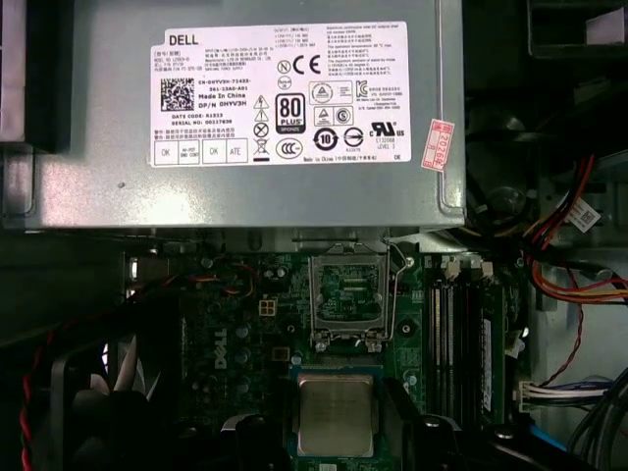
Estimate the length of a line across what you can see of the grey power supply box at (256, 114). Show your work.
Actual size ≈ 11.8 cm
Endpoints: (72, 114), (463, 114)
Apparent size = 463 - 72 = 391 px
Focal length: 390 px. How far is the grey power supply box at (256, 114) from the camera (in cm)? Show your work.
Depth = focal length · actual size / apparent size = 390 · 11.8 / 391 = 11.8 cm
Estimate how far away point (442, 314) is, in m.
0.252
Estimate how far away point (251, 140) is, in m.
0.115
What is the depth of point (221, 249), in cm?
26.0
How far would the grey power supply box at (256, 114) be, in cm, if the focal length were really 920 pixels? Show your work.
Depth = focal length · actual size / apparent size = 920 · 11.8 / 391 = 27.8 cm
